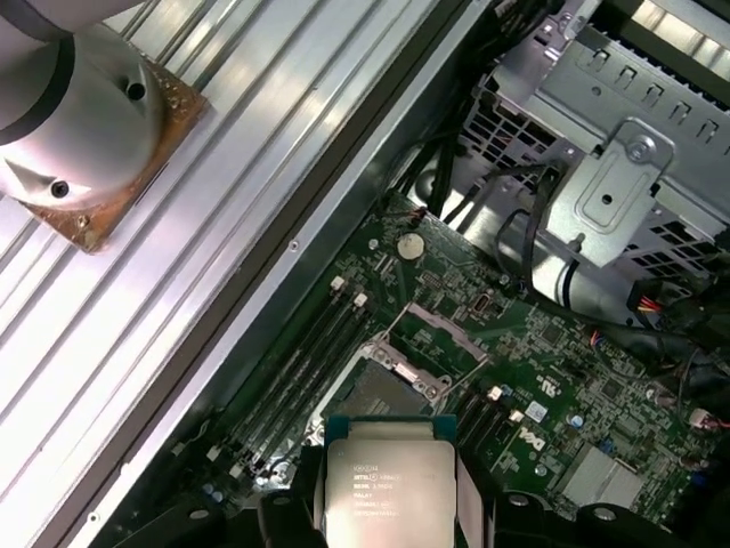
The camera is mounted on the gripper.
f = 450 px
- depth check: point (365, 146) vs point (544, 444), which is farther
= point (544, 444)
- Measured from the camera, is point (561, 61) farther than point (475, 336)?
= No.
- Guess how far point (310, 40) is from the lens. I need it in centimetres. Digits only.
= 38.0
